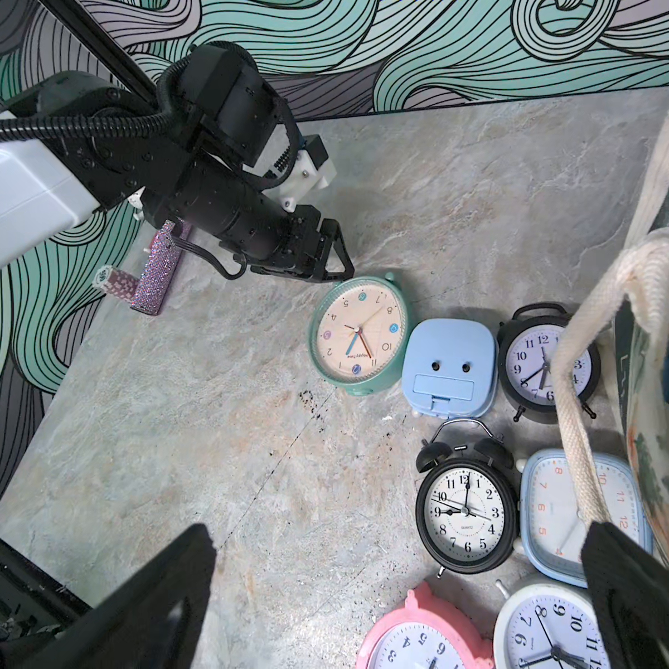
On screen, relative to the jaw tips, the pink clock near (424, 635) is lower.
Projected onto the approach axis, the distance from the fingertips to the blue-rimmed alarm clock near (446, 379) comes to 23.9 cm.
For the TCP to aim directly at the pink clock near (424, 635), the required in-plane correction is 2.4 cm to the right and 24.0 cm down.
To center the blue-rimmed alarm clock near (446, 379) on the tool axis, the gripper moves 5.0 cm to the right and 11.1 cm down.
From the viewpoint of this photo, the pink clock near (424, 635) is 29.2 cm away.
